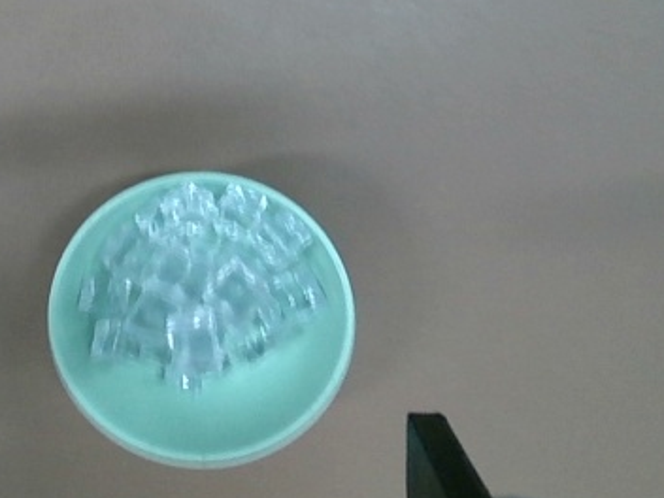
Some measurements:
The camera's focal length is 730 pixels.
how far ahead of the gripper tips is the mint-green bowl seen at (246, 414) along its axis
The gripper's remaining advance to be level with the mint-green bowl is 175 millimetres.
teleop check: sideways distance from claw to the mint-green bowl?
The lateral shift required before the jaws line up with the mint-green bowl is 15 millimetres right.
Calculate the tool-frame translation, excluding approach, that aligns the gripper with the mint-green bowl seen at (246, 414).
Aligning the claw with the mint-green bowl seen at (246, 414) in the end effector's frame takes 15 millimetres right and 80 millimetres down.
